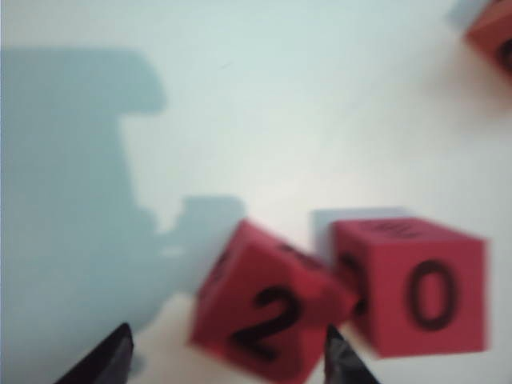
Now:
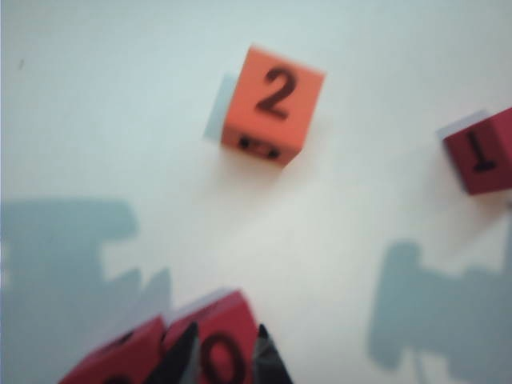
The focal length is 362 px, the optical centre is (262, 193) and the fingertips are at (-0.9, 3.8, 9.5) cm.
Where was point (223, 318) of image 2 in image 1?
[444, 247]
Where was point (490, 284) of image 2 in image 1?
out of view
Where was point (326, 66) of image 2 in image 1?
out of view
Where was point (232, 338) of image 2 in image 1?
[453, 273]
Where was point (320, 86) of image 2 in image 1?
out of view
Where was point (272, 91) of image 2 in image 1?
out of view
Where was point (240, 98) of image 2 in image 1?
out of view
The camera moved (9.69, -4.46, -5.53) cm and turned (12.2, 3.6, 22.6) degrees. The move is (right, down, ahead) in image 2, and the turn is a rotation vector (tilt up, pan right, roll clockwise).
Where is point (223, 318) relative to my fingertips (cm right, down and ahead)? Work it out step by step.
Same point in image 1: (444, 247)
Lens distortion: small
Corrected for the turn = (444, 247) rotated by (-12.2, -3.6, -22.6) degrees = (444, 252)
Shift in x = 444 − 223 = 221 px
Pixels from centre = 444 − 262 = 182 px
Depth = (focal length × move right − pixels from centre × move ahead) / shift = (362 × 9.69 − 182 × (-5.53)) / 221 = (3507.78 − (-1006.46)) / 221 = 4514.24 / 221 = 20.4 cm
Right of the camera = (x − centre x) × depth / focal length = (223 − 262) × 20.4 / 362 = -2.2 cm
Down from the camera = (y − centre y) × depth / focal length = (318 − 193) × 20.4 / 362 = 7.0 cm
From the fingertips = (right, down, depth) − fingertips = (-2.2, 7.0, 20.4) − (-0.9, 3.8, 9.5) = (-1.3, 3.2, 10.9) cm
Would the fingertips close on that exact spot? no
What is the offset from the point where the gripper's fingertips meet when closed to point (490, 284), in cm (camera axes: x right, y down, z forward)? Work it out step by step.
Same point in image 1: out of view, so can't triangulate
Estimated depth ≈ 28.4 cm
Right of the camera ≈ 17.7 cm
Down from the camera ≈ 7.1 cm
From the fingertips = (right, down, depth) − fingertips = (17.7, 7.1, 28.4) − (-0.9, 3.8, 9.5) = (18.6, 3.3, 18.9) cm
Would the fingertips close on that exact spot? no
